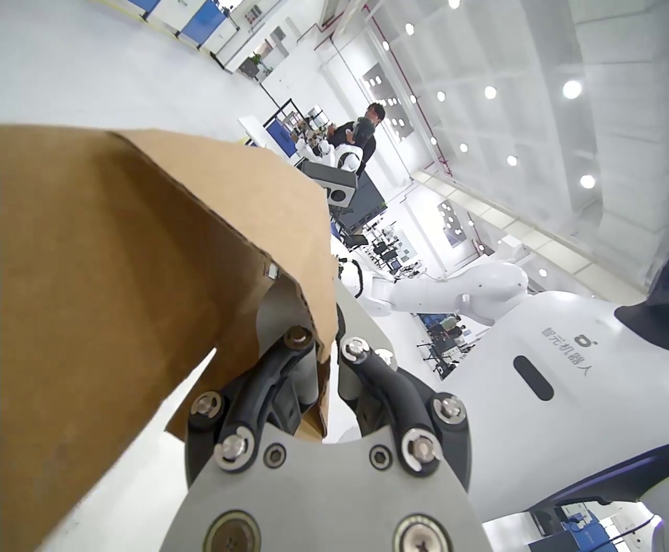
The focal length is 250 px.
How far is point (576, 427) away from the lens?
0.274 metres

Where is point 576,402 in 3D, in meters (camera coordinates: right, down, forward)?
(0.308, 0.146, 0.282)

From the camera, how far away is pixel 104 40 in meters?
2.151

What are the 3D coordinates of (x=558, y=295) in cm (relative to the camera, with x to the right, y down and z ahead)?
(38.3, 2.1, 39.2)

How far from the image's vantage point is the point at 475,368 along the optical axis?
0.413m

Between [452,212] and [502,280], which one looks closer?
[502,280]

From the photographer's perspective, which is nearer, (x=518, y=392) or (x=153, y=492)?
(x=153, y=492)

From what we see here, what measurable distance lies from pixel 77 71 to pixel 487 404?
9.822 feet

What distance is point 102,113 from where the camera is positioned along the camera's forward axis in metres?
1.642

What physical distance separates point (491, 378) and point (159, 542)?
1.561 ft

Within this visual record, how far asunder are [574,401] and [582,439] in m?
0.045

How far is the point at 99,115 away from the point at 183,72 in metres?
2.840

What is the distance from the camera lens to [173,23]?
153.09 inches

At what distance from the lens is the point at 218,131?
3.376 meters

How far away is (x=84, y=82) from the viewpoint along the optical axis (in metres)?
1.632

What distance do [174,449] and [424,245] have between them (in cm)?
796.4

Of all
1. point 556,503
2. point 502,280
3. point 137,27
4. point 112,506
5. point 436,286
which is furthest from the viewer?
point 137,27

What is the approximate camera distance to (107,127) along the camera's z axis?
5.321 feet

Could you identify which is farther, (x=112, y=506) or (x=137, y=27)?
(x=137, y=27)

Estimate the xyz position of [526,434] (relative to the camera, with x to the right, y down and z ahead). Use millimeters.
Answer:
(267, 202, 312)

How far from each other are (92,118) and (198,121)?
1772mm

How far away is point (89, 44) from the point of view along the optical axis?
189.8 cm

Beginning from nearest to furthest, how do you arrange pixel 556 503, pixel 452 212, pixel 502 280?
pixel 556 503 < pixel 502 280 < pixel 452 212
